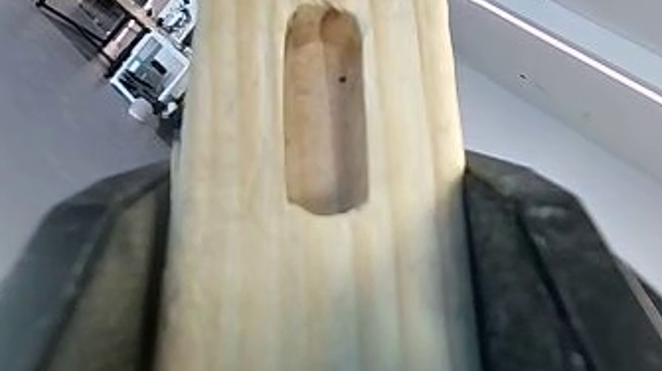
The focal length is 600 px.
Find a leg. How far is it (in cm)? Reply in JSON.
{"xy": [327, 103], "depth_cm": 9.4}
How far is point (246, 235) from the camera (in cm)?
8.0
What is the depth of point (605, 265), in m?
0.06
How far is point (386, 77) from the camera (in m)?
0.09
